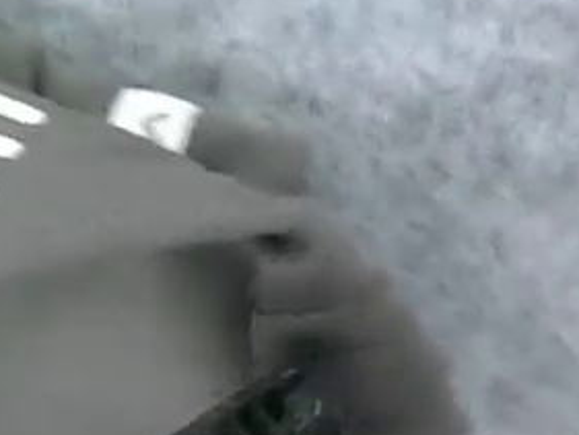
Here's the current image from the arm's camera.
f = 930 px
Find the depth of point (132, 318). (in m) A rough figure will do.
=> Point (132, 318) sits about 0.14 meters away.
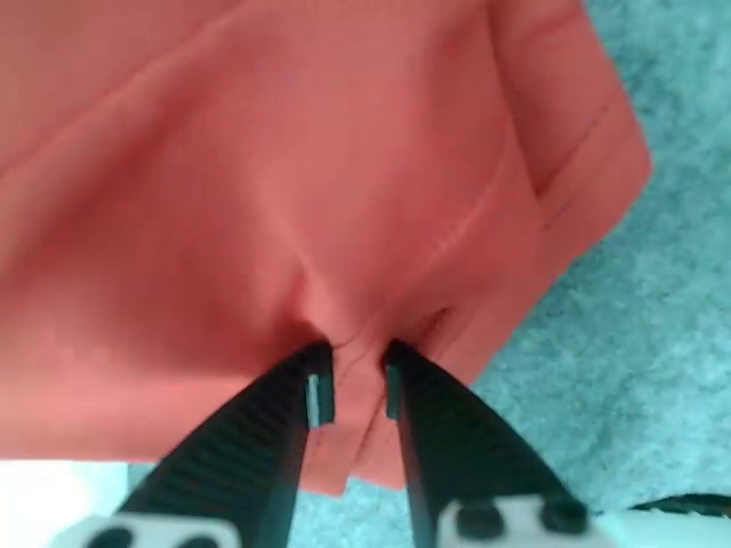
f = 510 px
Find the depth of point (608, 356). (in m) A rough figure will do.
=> Point (608, 356) sits about 0.13 meters away.
